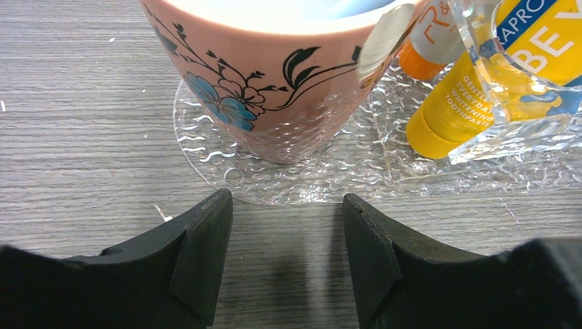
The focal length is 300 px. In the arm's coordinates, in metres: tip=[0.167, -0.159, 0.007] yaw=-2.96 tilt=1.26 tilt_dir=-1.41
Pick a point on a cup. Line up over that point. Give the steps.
Cup: at (281, 65)
Going straight down, the gripper lands at: (285, 203)
Gap right in the image ≈ -0.007 m
Gap up in the image ≈ 0.005 m
Image right, in the arm's axes = (cos(yaw), sin(yaw)) = (cos(-2.96), sin(-2.96)) = (-0.984, -0.181)
Image up, in the arm's axes = (-sin(yaw), cos(yaw)) = (0.181, -0.984)
Move = gap right · image right + gap up · image up = -0.007 · (-0.984, -0.181) + 0.005 · (0.181, -0.984) = (0.008, -0.004) m
Target = tip + move = (0.167, -0.159) + (0.008, -0.004) = (0.175, -0.163) m
Length of the move = √(0.008² + (-0.004)²) = 0.009 m
Lined up before moving (within 0.02 m)? 0.009 < 0.02, so yes
